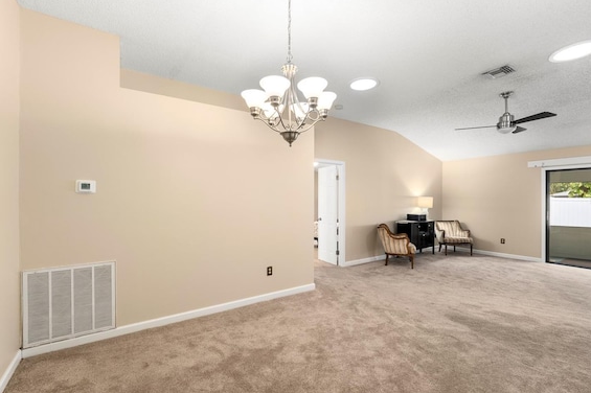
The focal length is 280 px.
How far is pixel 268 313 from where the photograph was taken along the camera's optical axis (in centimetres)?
324

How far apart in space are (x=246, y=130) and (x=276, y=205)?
1.04 metres

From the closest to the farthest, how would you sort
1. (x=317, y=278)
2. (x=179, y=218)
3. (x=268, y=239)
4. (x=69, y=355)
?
(x=69, y=355) < (x=179, y=218) < (x=268, y=239) < (x=317, y=278)

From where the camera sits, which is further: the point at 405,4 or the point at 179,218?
the point at 179,218

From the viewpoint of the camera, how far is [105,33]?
266 centimetres

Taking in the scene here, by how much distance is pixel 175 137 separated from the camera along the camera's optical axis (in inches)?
118

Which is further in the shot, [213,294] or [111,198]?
[213,294]

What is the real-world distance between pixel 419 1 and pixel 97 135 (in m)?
2.97

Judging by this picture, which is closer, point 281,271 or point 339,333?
point 339,333

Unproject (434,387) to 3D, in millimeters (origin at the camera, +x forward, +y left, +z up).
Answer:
(1962, -974, -1341)

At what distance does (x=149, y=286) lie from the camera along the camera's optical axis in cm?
285

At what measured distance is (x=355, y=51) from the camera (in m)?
2.90

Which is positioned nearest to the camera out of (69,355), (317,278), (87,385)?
(87,385)

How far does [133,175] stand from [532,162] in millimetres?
7453

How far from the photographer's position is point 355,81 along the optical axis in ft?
11.6

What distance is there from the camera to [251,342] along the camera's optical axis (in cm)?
257

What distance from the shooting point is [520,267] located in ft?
18.2

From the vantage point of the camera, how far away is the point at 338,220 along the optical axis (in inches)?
216

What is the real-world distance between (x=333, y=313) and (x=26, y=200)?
3132mm

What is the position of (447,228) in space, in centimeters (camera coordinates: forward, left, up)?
(698, -374, -80)

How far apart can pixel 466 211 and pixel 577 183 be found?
2.08m

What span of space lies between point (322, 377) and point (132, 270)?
6.70 feet

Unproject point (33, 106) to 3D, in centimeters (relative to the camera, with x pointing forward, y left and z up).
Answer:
(236, 220, 76)
